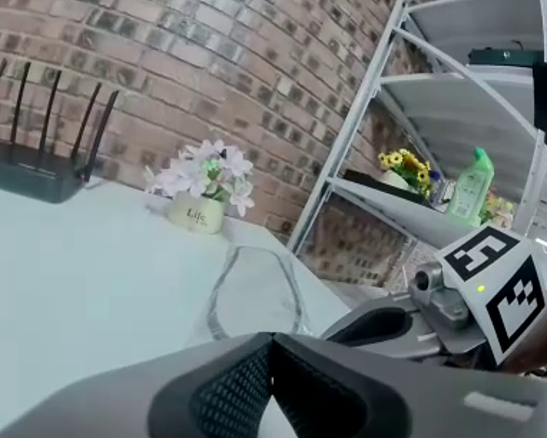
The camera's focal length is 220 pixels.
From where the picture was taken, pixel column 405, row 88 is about 637 mm away.
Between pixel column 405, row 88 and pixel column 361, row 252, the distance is 783 mm.
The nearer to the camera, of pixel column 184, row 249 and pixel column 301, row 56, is pixel column 184, row 249.
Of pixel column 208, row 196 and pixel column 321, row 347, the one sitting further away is pixel column 208, row 196.
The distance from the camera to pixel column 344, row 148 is 721 mm.
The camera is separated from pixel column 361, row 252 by 1083 mm.
